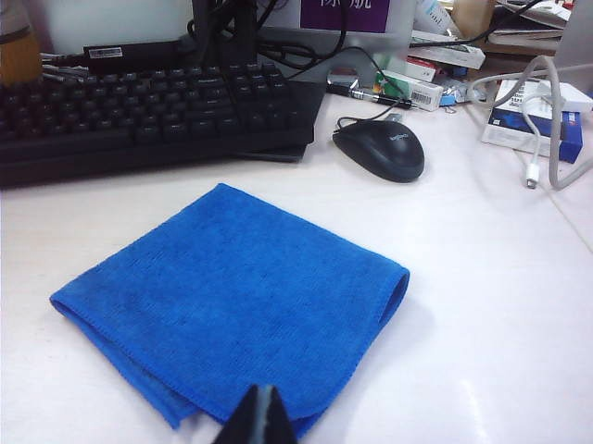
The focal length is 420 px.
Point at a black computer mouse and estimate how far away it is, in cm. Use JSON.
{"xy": [379, 149], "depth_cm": 39.4}
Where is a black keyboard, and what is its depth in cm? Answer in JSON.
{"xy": [149, 112], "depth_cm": 40.2}
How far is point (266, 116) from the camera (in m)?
0.413
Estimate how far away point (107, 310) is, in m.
0.245
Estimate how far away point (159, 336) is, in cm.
23.4
